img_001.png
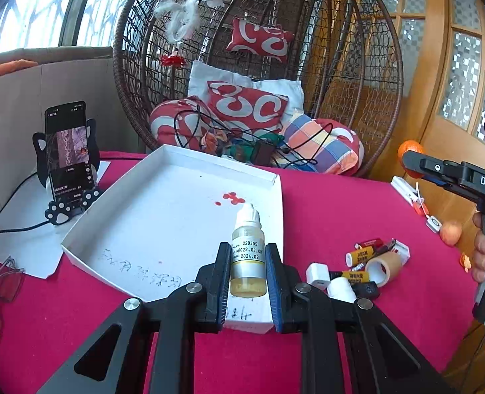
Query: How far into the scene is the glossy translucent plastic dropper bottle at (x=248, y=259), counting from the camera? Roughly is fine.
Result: From where the picture was taken, the glossy translucent plastic dropper bottle at (x=248, y=259) is about 11 cm away.
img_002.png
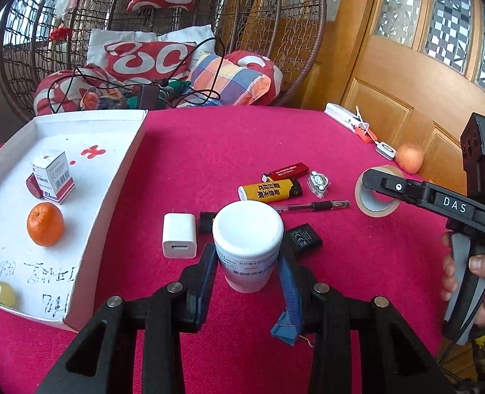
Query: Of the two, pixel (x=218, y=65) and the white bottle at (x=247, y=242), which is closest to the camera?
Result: Between pixel (x=218, y=65) and the white bottle at (x=247, y=242), the one that comes first in depth is the white bottle at (x=247, y=242).
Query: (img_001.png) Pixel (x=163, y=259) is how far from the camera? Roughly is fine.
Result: Pixel (x=163, y=259) lies at roughly 24 cm from the camera.
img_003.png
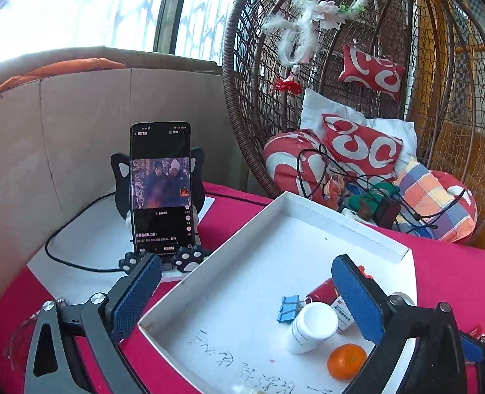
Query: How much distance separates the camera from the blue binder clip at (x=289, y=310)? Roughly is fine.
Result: The blue binder clip at (x=289, y=310) sits 19 cm from the camera.
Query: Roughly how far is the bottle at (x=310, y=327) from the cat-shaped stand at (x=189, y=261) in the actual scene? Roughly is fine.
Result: The bottle at (x=310, y=327) and the cat-shaped stand at (x=189, y=261) are 14 cm apart.
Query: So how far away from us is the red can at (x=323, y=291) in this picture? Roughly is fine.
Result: From the viewpoint of this photo, the red can at (x=323, y=291) is 20 cm away.
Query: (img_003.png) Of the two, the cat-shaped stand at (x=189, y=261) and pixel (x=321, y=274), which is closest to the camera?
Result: Between the cat-shaped stand at (x=189, y=261) and pixel (x=321, y=274), the one that comes first in depth is the cat-shaped stand at (x=189, y=261).
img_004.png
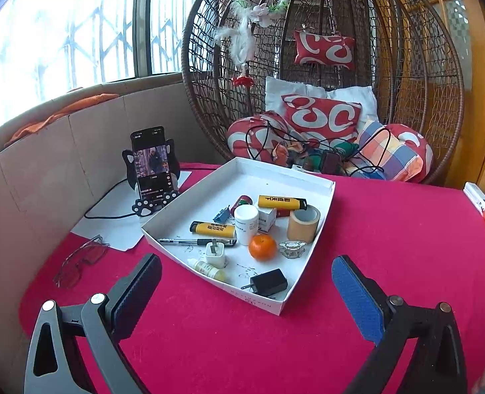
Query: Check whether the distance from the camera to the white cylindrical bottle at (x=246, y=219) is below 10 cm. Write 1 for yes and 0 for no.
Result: 0
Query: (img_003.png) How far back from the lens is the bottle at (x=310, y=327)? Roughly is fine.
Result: In camera coordinates, the bottle at (x=310, y=327) has a depth of 13 cm.
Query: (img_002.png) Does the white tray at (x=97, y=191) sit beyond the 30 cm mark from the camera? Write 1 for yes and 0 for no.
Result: 0
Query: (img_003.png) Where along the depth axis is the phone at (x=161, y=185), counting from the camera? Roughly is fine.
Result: The phone at (x=161, y=185) lies at roughly 22 cm from the camera.
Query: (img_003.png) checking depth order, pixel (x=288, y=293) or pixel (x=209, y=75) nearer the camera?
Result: Between pixel (x=288, y=293) and pixel (x=209, y=75), the one closer to the camera is pixel (x=288, y=293).
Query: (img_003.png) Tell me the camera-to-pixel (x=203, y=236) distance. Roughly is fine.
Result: The estimated depth of pixel (x=203, y=236) from the camera is 29 cm.
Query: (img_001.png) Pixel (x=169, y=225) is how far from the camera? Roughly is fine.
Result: Measured from the camera, pixel (x=169, y=225) is 28 cm away.
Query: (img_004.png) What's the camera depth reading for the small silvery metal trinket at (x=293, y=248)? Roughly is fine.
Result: The camera is separated from the small silvery metal trinket at (x=293, y=248) by 29 cm.
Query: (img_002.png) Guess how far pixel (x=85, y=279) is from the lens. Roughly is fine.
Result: Measured from the camera, pixel (x=85, y=279) is 10 cm away.
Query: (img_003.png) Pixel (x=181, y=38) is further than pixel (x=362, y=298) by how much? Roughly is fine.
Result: The range offset of pixel (x=181, y=38) beyond pixel (x=362, y=298) is 60 cm.
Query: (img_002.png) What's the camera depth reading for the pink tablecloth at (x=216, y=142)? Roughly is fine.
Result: In camera coordinates, the pink tablecloth at (x=216, y=142) has a depth of 31 cm.
